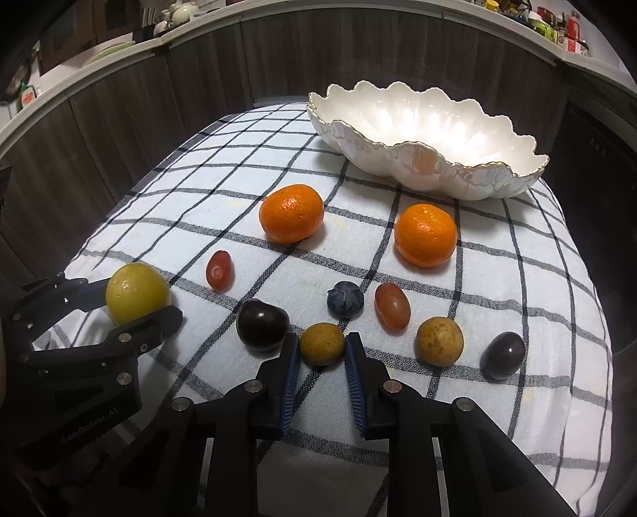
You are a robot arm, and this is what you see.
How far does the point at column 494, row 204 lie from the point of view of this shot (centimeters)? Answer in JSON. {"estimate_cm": 20.4}
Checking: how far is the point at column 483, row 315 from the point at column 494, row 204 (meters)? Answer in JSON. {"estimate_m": 0.145}
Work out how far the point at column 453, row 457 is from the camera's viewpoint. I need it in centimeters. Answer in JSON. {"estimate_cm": 4.8}
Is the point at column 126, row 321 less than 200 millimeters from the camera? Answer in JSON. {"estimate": true}
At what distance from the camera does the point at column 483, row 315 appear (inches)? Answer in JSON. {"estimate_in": 5.3}
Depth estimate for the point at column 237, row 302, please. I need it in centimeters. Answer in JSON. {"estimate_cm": 14.9}
